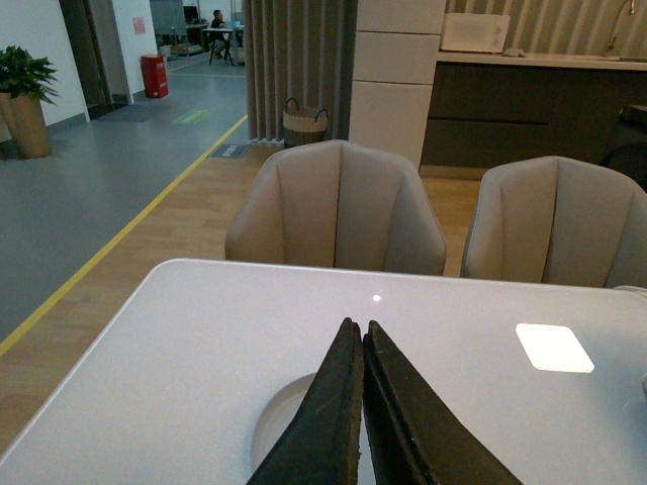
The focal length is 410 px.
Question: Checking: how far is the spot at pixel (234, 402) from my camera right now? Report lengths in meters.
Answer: Roughly 0.508 m from the viewpoint.

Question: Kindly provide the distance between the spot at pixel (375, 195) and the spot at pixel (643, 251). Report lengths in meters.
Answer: ~0.574 m

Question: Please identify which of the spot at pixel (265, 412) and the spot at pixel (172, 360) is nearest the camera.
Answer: Closer: the spot at pixel (265, 412)

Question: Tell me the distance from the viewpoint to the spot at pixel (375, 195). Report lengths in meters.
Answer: I'd estimate 0.889 m.

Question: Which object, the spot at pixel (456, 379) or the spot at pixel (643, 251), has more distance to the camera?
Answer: The spot at pixel (643, 251), I'd say.

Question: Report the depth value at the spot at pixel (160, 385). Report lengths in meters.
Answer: The camera is 0.533 m from the spot at pixel (160, 385).

